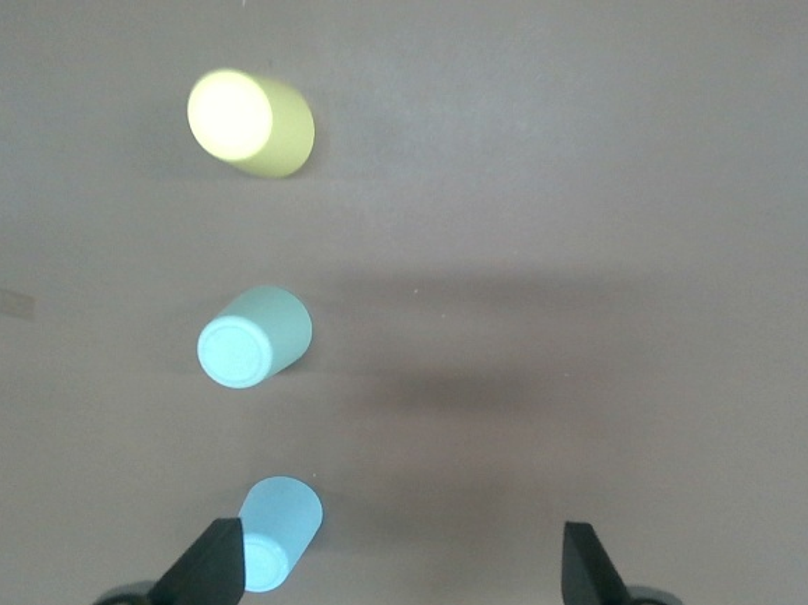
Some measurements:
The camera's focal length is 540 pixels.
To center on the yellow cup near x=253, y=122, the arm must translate left.
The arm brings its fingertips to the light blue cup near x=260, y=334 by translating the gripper 12.2 cm to the left, 3.5 cm up and 23.7 cm forward.
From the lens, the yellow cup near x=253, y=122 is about 35.4 cm away.
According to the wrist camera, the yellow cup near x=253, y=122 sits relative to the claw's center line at 17.8 cm up.
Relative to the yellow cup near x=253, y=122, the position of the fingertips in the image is lower.
